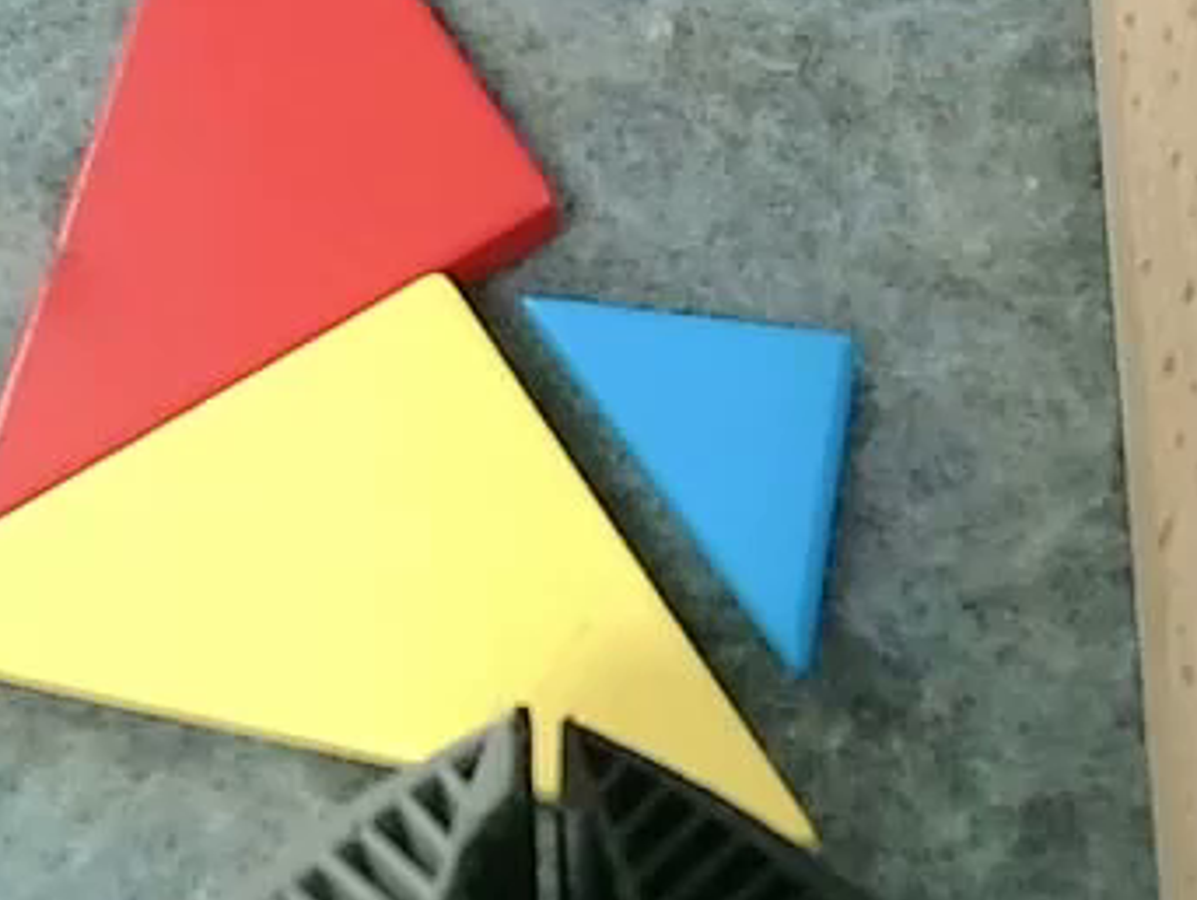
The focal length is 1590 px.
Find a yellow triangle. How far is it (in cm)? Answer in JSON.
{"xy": [309, 551], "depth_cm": 14.4}
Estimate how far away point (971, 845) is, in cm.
14.3
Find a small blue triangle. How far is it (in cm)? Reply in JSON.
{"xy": [729, 421], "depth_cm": 14.6}
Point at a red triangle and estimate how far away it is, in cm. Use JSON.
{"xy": [260, 131], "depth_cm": 15.5}
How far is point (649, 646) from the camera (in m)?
0.144
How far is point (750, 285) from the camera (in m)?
0.154
